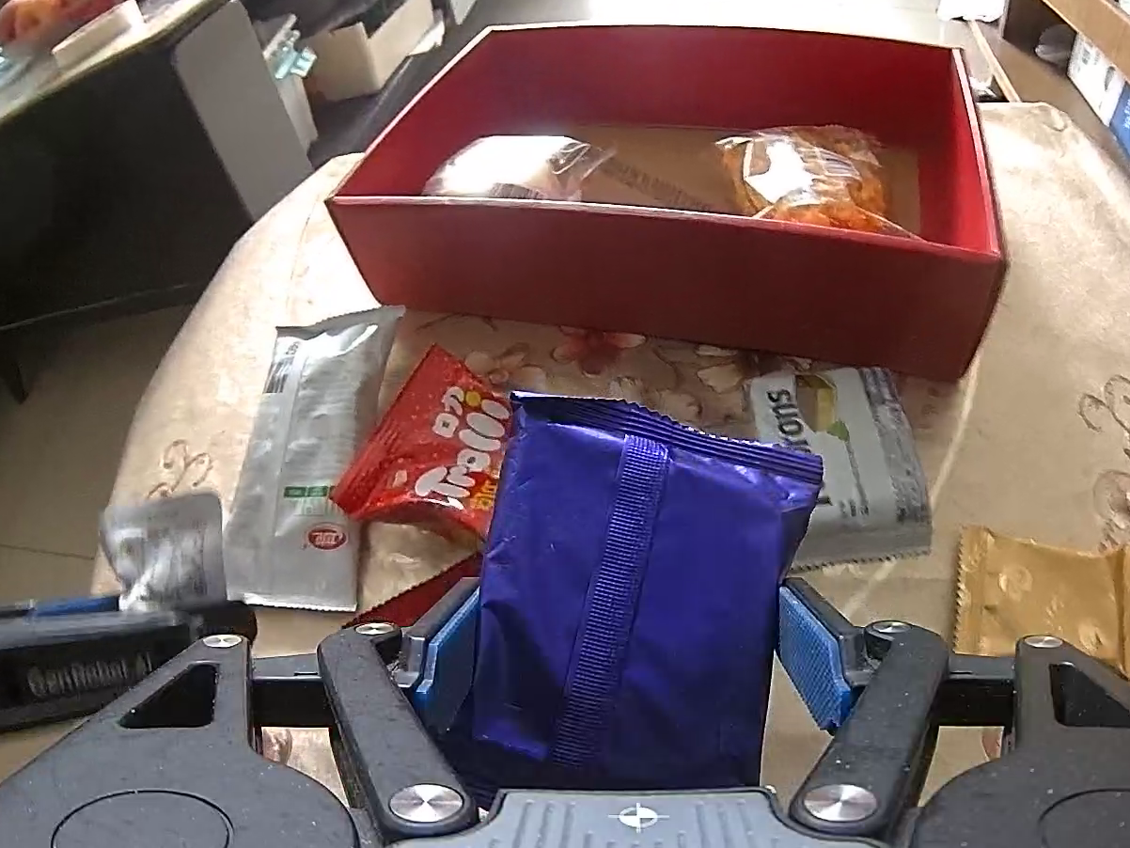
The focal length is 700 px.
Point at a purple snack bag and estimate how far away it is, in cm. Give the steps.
Pixel: (639, 569)
Opposite edges: (479, 585), (774, 648)
Size in the image = √((774 − 479)² + (648 − 585)²) = 302 px
True size ≈ 5.5 cm
Distance from the camera = focal length × true size ÷ size in the image = 700 × 5.5 ÷ 302 = 12.7 cm
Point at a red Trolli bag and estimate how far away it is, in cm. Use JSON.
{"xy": [432, 457], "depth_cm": 25.5}
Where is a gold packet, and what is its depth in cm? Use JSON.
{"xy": [1048, 594], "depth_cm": 20.5}
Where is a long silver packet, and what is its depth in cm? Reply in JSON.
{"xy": [310, 457], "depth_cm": 25.8}
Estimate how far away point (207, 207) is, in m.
0.496
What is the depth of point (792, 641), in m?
0.116
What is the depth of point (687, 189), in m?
0.348
